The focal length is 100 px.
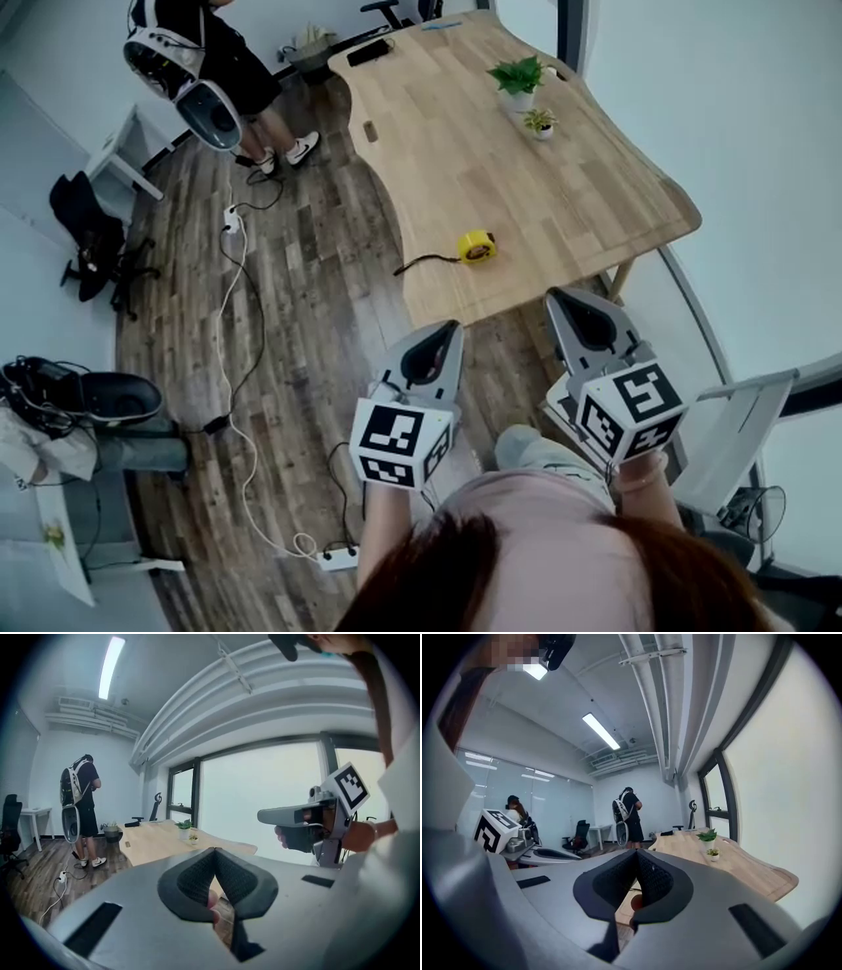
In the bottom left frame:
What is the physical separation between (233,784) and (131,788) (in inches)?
107.80

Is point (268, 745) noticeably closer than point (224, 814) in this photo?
Yes

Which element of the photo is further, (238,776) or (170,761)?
(170,761)

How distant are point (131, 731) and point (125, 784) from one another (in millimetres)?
1393

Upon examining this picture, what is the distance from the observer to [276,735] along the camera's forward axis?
2.790 feet

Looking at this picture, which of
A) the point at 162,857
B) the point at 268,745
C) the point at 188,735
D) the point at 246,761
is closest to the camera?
the point at 162,857

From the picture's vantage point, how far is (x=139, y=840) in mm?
663

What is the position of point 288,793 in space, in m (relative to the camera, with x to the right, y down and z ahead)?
(0.773, -0.068, 0.859)

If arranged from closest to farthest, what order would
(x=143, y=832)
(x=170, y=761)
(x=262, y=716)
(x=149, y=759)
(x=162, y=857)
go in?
(x=162, y=857) → (x=262, y=716) → (x=143, y=832) → (x=170, y=761) → (x=149, y=759)

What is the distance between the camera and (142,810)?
7.246 ft

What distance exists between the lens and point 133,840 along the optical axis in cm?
64.4

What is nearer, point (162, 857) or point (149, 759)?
point (162, 857)

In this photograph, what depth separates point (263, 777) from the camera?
1028 millimetres

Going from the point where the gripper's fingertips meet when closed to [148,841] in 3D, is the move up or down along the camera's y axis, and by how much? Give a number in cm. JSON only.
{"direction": "down", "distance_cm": 27.9}

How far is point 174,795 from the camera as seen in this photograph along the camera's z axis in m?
2.13

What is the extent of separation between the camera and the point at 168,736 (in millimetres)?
1250

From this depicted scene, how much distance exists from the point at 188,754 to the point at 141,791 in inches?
67.15

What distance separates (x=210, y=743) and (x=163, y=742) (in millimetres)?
841

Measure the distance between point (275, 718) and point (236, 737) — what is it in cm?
46.3

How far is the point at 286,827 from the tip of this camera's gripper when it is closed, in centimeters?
13.5

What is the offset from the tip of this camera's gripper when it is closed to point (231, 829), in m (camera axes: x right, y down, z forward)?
(0.234, 0.330, 1.137)

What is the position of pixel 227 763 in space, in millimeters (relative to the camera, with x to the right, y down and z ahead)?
(204, -515, 1324)

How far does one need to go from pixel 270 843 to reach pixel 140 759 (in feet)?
9.98

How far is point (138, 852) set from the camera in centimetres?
50.8

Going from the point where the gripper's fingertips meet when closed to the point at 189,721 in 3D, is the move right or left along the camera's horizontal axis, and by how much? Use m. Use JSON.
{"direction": "left", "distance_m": 0.285}

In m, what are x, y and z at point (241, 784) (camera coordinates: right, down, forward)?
(0.353, -0.189, 1.194)

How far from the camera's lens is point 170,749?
1.67 metres
